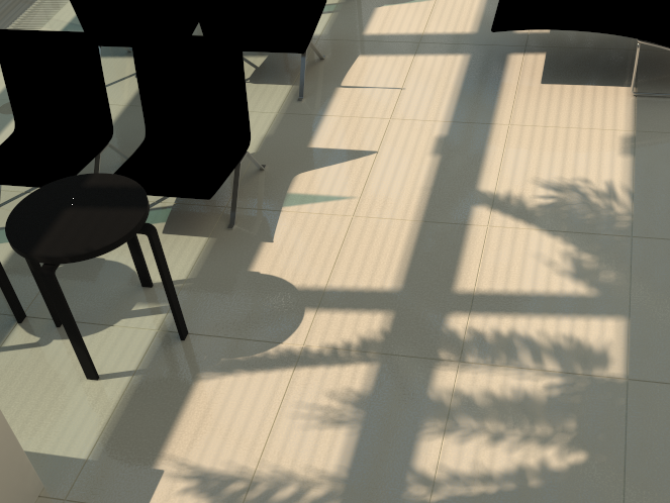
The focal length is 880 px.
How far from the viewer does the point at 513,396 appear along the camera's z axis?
4.17 meters

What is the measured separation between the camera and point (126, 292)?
5.08 metres

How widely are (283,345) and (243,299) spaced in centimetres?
46

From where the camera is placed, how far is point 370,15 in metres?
7.60

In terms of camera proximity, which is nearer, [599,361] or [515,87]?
[599,361]

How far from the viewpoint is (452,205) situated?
17.8ft

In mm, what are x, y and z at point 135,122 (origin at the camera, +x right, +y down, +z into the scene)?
(-1421, -903, 6585)

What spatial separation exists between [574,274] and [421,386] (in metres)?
1.17

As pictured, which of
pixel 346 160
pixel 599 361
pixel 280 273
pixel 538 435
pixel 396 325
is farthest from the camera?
pixel 346 160

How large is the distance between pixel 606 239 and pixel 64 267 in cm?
317

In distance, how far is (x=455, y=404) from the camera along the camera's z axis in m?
4.17

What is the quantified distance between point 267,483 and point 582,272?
2126 millimetres

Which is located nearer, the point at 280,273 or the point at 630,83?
the point at 280,273

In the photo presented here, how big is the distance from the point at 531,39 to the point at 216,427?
427cm

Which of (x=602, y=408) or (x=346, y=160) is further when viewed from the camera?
(x=346, y=160)

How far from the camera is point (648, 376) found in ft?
13.7

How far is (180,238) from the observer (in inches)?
214

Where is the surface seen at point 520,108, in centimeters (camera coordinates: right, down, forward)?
(129, -97, 623)

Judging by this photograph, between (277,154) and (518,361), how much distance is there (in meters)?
2.47

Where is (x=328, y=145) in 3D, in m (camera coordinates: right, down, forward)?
(-0.04, -0.70, 6.09)

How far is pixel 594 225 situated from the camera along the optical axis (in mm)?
5139

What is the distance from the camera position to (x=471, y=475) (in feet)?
12.5

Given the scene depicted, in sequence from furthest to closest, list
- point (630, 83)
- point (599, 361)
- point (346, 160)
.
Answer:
point (630, 83), point (346, 160), point (599, 361)
